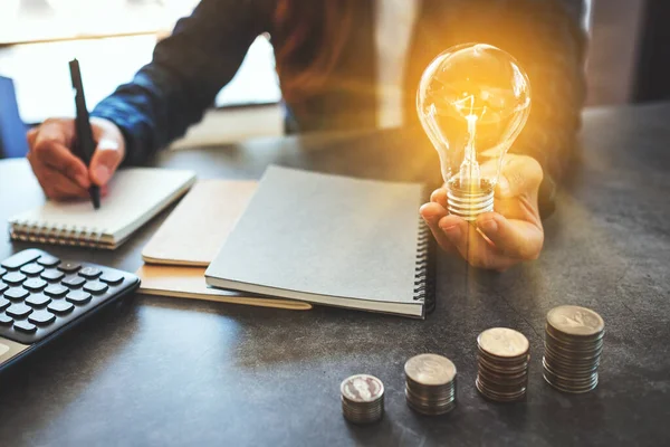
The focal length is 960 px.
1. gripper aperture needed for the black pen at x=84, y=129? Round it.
around 1 cm
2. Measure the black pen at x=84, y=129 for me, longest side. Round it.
around 11 cm
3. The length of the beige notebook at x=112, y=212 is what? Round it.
around 14 cm
